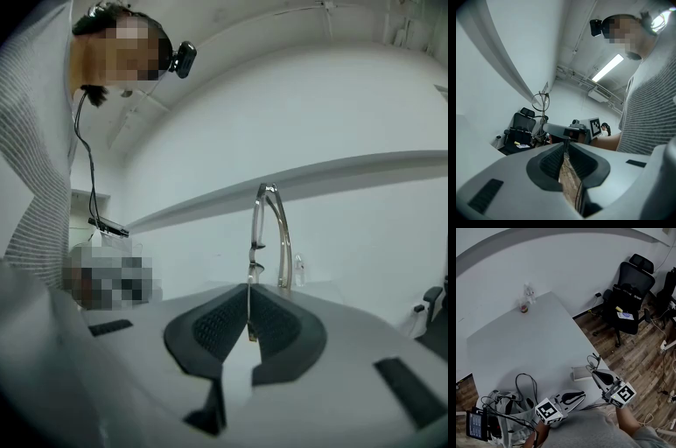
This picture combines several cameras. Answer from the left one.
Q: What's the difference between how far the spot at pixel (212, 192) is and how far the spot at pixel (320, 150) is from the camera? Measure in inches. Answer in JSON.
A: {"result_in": 20.2}
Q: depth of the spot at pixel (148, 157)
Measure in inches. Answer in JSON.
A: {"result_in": 82.1}
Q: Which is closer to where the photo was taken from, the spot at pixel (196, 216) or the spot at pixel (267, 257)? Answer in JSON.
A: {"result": "spot at pixel (267, 257)"}
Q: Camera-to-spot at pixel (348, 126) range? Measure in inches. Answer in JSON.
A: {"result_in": 18.8}
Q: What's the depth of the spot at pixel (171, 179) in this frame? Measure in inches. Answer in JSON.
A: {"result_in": 59.5}
